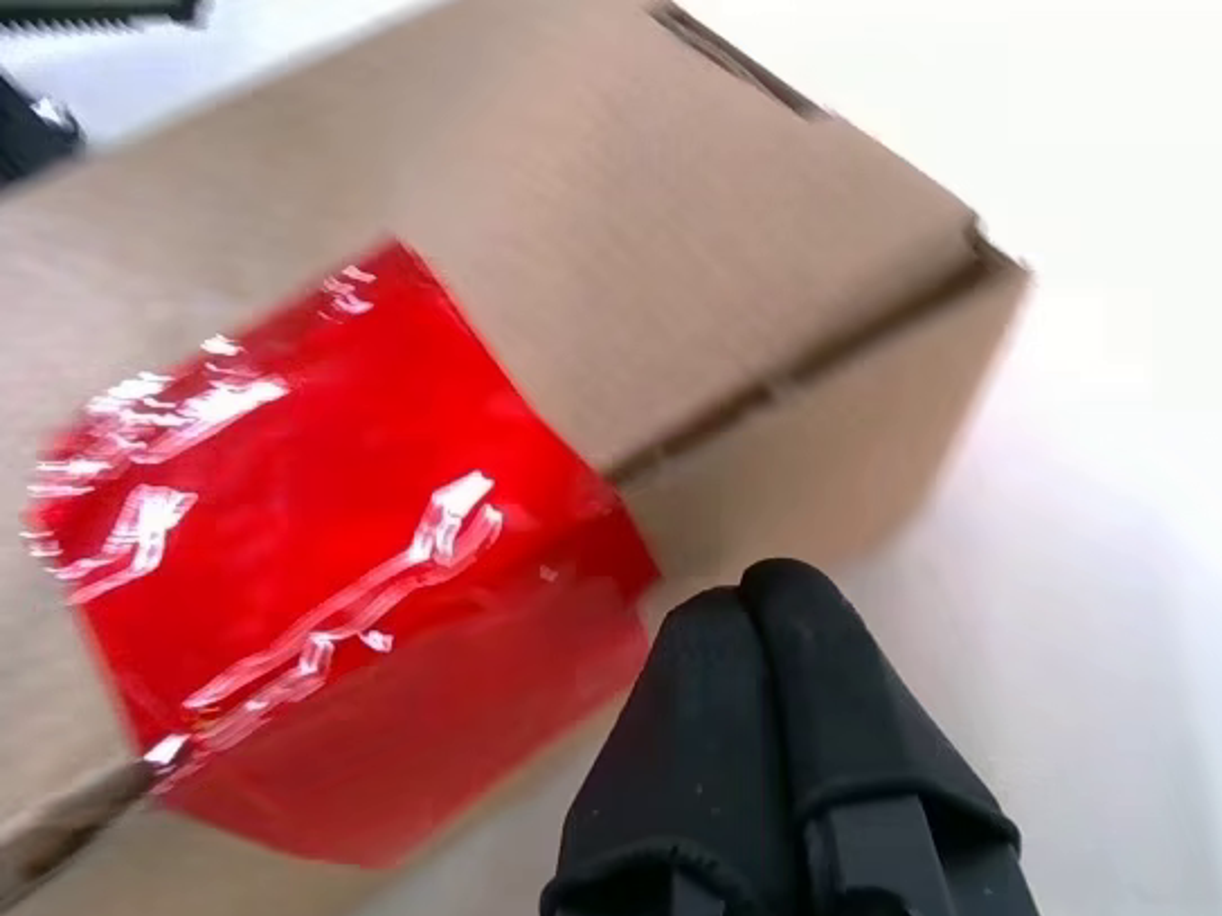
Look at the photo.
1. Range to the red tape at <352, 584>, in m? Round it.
0.08 m
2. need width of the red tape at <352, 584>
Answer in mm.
43 mm
